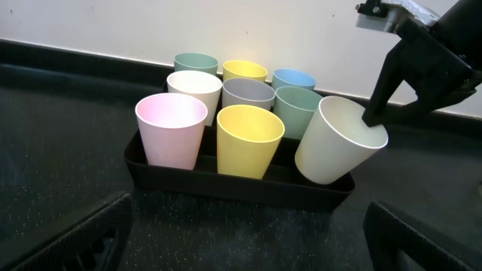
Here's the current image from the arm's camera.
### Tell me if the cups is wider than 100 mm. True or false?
false

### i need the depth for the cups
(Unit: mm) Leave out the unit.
247

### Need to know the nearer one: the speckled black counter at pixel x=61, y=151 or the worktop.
speckled black counter

